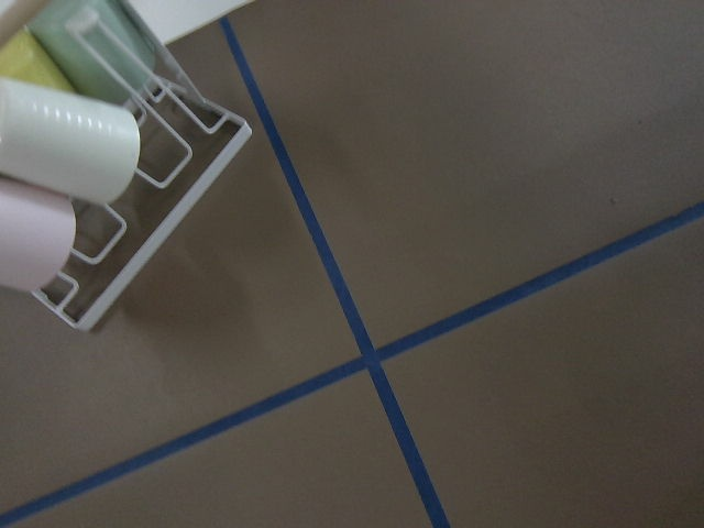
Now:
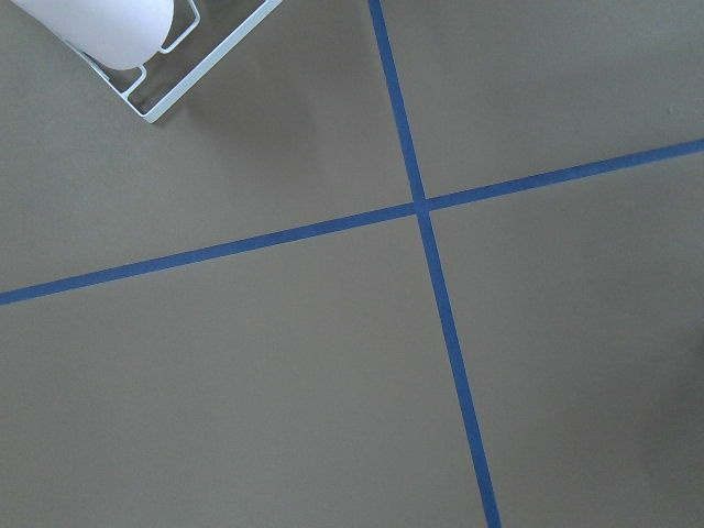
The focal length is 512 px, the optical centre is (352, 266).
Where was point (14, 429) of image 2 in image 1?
out of view
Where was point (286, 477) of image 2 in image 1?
out of view
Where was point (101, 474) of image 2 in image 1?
out of view
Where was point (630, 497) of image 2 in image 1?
out of view
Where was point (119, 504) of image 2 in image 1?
out of view
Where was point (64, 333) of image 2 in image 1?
out of view
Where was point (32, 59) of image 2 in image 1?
out of view
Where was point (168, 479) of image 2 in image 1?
out of view
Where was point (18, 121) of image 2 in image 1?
out of view
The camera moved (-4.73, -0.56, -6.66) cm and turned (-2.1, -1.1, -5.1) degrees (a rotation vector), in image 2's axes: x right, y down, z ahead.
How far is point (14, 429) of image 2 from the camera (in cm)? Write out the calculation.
In image 1: out of view, so can't triangulate
Depth ≈ 41.6 cm
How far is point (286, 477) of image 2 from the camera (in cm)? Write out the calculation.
In image 1: out of view, so can't triangulate
Depth ≈ 39.6 cm
